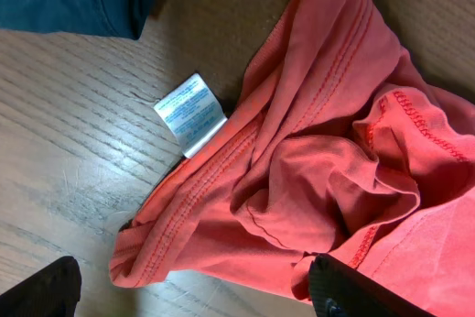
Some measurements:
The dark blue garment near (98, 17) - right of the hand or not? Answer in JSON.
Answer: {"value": false}
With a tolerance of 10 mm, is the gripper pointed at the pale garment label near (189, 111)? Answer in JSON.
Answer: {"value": false}
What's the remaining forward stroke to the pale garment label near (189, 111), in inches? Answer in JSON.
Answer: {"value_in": 3.8}
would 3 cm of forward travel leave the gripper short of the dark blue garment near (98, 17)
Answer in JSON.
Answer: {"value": true}
